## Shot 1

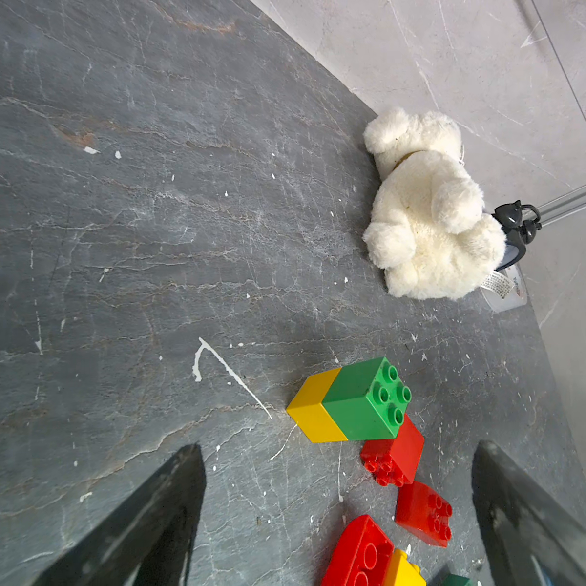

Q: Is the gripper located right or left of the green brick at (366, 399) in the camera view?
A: left
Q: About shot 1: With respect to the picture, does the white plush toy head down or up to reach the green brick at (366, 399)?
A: down
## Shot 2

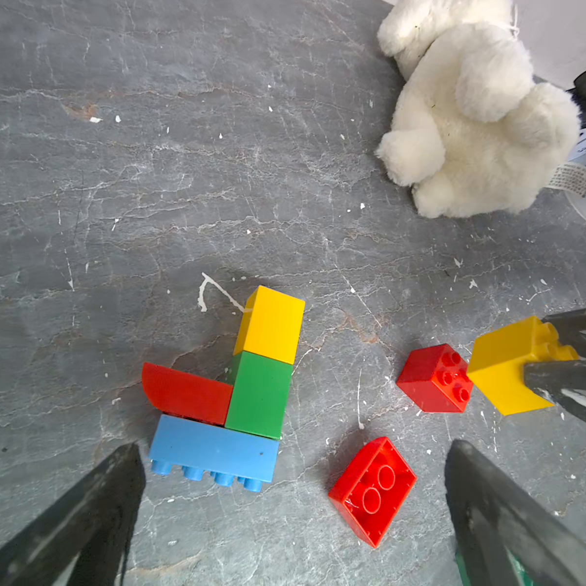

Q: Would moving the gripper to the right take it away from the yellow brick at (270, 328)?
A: yep
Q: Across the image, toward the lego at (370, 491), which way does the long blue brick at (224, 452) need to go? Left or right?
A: right
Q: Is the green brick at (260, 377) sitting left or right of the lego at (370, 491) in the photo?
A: left
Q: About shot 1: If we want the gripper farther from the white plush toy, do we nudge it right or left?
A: left
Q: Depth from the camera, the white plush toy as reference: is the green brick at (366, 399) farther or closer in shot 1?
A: closer
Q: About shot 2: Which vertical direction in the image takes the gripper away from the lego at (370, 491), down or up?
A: up
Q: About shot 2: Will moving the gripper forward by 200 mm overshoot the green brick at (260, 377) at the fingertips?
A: yep
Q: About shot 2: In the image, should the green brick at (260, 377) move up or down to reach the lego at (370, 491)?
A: down
